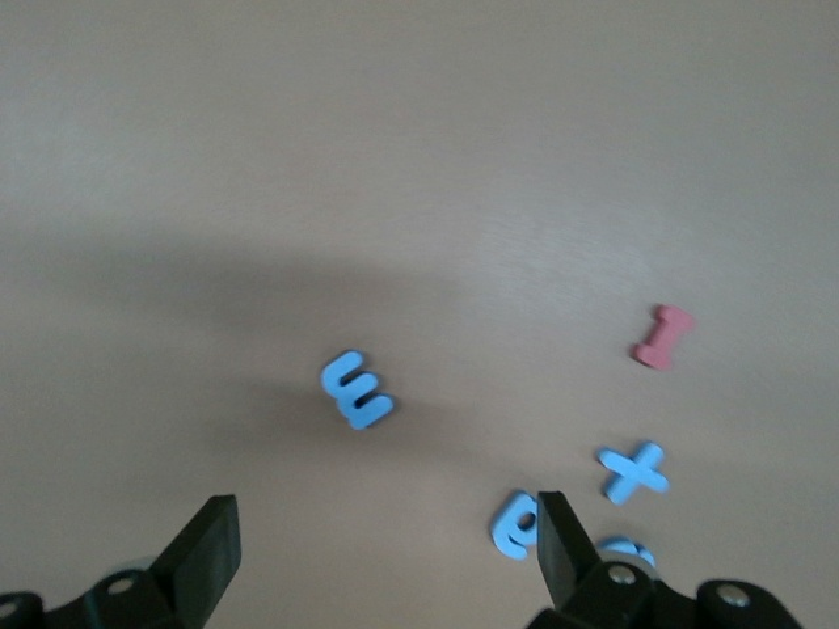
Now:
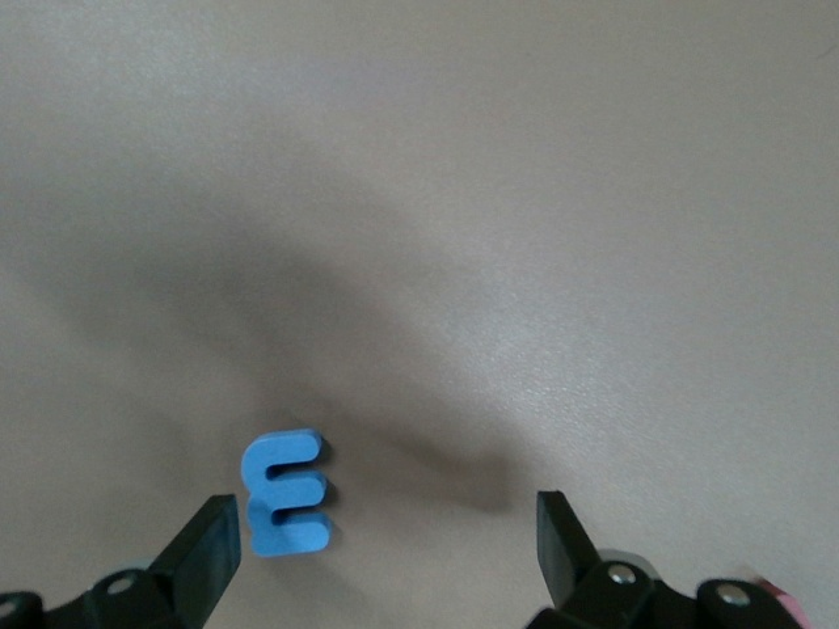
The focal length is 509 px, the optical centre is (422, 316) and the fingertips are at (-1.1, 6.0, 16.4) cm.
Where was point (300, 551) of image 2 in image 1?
[378, 415]
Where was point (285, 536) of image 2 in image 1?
[366, 411]
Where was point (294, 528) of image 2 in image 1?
[370, 406]
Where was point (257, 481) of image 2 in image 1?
[336, 388]
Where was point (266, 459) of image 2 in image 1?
[336, 374]
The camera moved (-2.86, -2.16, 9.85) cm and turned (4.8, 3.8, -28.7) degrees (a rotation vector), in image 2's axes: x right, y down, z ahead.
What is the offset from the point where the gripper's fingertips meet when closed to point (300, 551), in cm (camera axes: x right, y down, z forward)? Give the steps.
In image 1: (378, 415)
Lens distortion: small
With the camera's turn undone = (378, 415) rotated by (-4.8, -3.8, 28.7) degrees = (290, 417)
Shift in y = 417 − 551 = -134 px
Pixels from centre = 417 − 316 = 101 px
Depth = (focal length × move down − pixels from centre × move ahead) ÷ shift = (509 × (-2.16) − 101 × 9.85) ÷ (-134) = (-1099.44 − 994.85) ÷ (-134) = -2094.29 ÷ (-134) = 15.6 cm
Right of the camera = (x − centre x) × depth ÷ focal length = (300 − 422) × 15.6 ÷ 509 = -3.7 cm
Down from the camera = (y − centre y) × depth ÷ focal length = (551 − 316) × 15.6 ÷ 509 = 7.2 cm
Offset = (right, down, depth) − fingertips = (-3.7, 7.2, 15.6) − (-1.1, 6.0, 16.4) = (-2.6, 1.2, -0.8) cm
Is that point where the fingertips would close? maybe
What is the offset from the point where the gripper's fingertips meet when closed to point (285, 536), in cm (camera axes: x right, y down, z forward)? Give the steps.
In image 1: (366, 411)
Lens distortion: small
With the camera's turn undone = (366, 411) rotated by (-4.8, -3.8, 28.7) degrees = (281, 407)
Shift in y = 407 − 536 = -129 px
Pixels from centre = 407 − 316 = 91 px
Depth = (focal length × move down − pixels from centre × move ahead) ÷ shift = (509 × (-2.16) − 91 × 9.85) ÷ (-129) = (-1099.44 − 896.35) ÷ (-129) = -1995.79 ÷ (-129) = 15.5 cm
Right of the camera = (x − centre x) × depth ÷ focal length = (285 − 422) × 15.5 ÷ 509 = -4.2 cm
Down from the camera = (y − centre y) × depth ÷ focal length = (536 − 316) × 15.5 ÷ 509 = 6.7 cm
Offset = (right, down, depth) − fingertips = (-4.2, 6.7, 15.5) − (-1.1, 6.0, 16.4) = (-3.1, 0.7, -0.9) cm
Is that point where the fingertips would close? maybe
